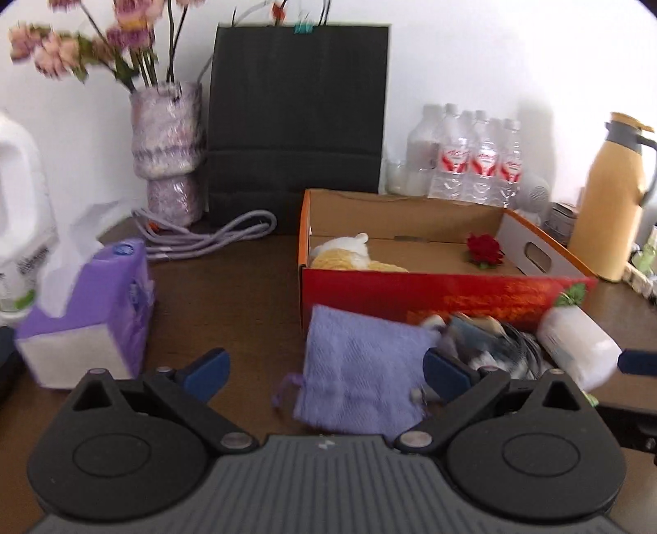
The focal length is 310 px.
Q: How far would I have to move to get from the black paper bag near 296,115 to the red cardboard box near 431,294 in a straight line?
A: approximately 0.302m
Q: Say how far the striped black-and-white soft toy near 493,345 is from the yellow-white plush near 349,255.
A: approximately 0.146m
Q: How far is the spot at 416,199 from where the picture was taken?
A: approximately 0.420m
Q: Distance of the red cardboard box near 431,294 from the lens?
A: approximately 0.235m
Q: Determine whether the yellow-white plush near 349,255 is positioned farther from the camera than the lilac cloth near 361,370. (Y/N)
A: Y
